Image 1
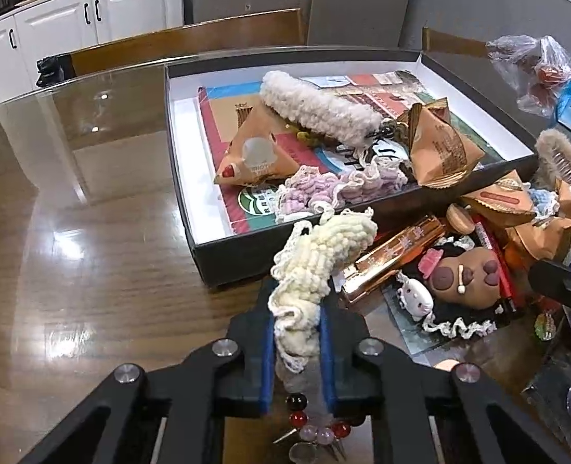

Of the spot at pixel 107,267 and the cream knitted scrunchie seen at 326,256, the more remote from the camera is the spot at pixel 107,267.
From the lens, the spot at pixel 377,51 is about 32.2 centimeters away.
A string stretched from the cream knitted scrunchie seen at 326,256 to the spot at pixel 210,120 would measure 19.4 centimeters.
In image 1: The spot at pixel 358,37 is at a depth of 115.6 centimeters.
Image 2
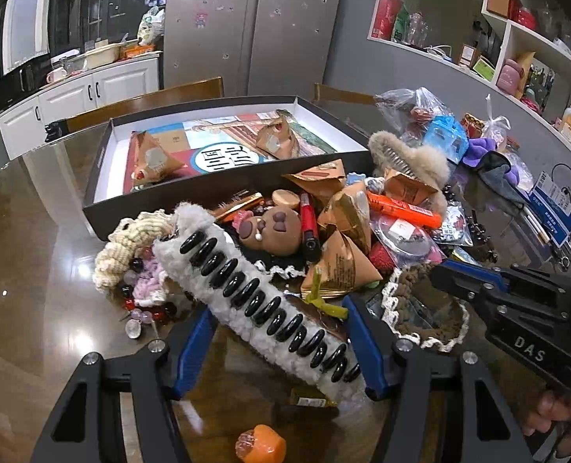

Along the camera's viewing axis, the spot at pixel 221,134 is 30.0 centimeters out.
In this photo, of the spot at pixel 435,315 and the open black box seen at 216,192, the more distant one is the open black box seen at 216,192.
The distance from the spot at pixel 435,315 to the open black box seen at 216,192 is 19.4 centimeters.
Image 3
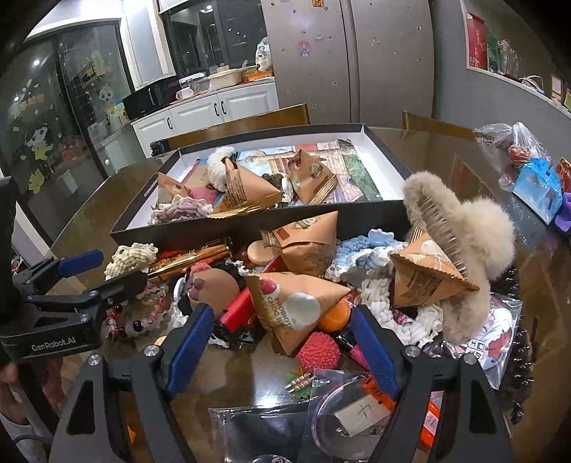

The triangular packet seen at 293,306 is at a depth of 10.7 centimeters.
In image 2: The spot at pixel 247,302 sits 9.7 centimeters from the camera.
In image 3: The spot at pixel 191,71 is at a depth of 145.5 centimeters.
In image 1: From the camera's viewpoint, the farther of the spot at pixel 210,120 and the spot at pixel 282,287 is the spot at pixel 210,120.
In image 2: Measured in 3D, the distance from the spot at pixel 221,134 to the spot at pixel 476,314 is 36.8 centimeters.
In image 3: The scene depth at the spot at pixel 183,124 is 144.4 centimeters.
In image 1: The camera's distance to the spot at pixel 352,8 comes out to 103.8 centimeters.
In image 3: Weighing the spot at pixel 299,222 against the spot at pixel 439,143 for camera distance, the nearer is the spot at pixel 299,222.
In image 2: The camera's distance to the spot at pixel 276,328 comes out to 9.5 centimeters.
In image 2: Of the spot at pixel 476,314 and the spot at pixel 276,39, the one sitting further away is the spot at pixel 276,39.
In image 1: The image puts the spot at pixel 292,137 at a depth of 24.4 centimeters.
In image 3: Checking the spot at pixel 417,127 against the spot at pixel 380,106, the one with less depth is the spot at pixel 417,127.
